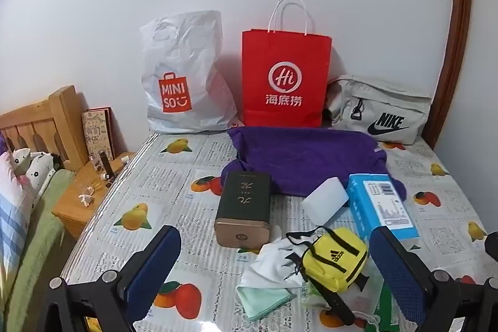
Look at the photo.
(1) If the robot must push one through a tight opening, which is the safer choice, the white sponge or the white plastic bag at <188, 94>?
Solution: the white sponge
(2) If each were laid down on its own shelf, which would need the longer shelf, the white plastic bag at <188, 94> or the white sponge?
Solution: the white plastic bag
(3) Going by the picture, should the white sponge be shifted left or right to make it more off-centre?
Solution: right
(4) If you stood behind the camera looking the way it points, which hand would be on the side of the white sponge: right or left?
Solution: right
